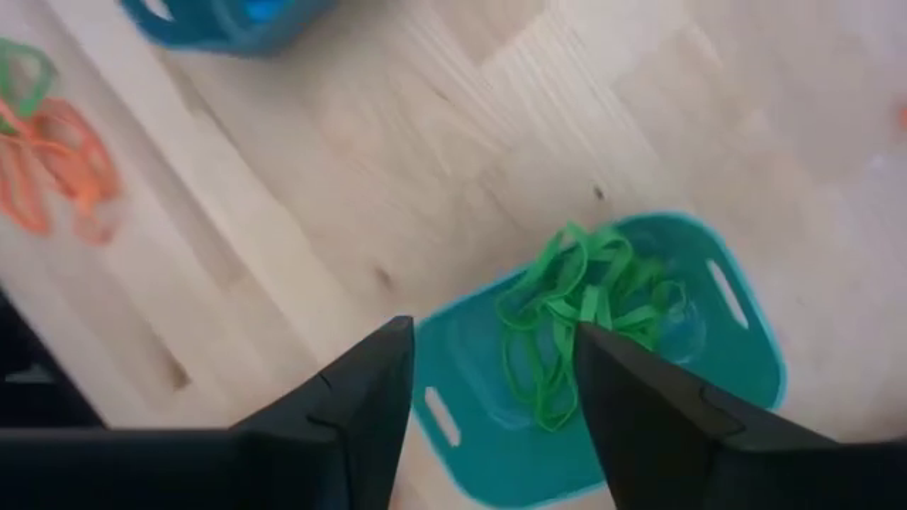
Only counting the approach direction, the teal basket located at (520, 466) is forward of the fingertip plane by 90 millimetres.
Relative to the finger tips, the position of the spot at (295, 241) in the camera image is higher.
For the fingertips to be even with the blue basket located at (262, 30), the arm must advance 153 millimetres.
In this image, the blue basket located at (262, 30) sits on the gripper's left.
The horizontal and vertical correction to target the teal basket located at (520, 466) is 24 millimetres to the right and 131 millimetres down.
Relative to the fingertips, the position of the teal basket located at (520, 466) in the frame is lower.
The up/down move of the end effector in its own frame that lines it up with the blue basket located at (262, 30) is 82 millimetres up.
